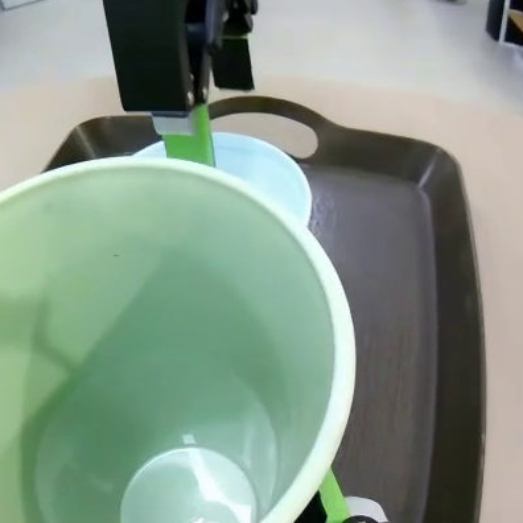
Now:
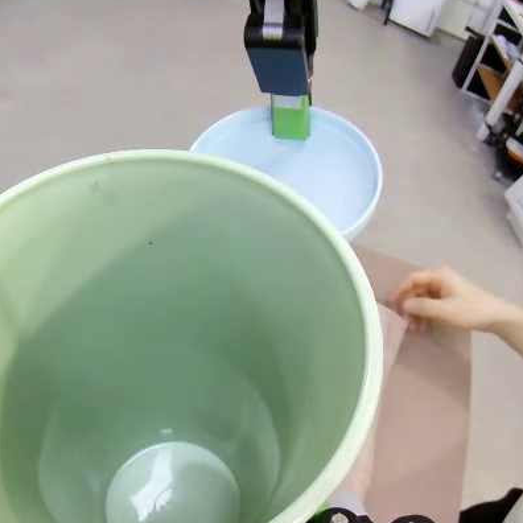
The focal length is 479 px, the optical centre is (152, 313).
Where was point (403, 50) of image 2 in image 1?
[430, 15]
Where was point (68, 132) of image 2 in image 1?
hidden
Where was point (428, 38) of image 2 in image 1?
[453, 0]
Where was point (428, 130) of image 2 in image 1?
[474, 84]
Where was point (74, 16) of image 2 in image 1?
[91, 40]
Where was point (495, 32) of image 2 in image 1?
out of view
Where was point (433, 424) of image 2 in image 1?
out of view
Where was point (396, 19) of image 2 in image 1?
out of view
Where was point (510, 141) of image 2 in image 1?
out of view
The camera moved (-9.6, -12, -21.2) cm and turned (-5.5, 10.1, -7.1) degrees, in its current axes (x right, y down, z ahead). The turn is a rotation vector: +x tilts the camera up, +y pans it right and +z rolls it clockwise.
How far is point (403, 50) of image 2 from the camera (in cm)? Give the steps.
In image 1: (430, 15)
Lens distortion: too large to triangulate
Depth by eye ~ 245.2 cm
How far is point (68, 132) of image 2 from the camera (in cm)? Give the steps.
In image 1: hidden, so can't triangulate
Depth by eye ~ 193.1 cm
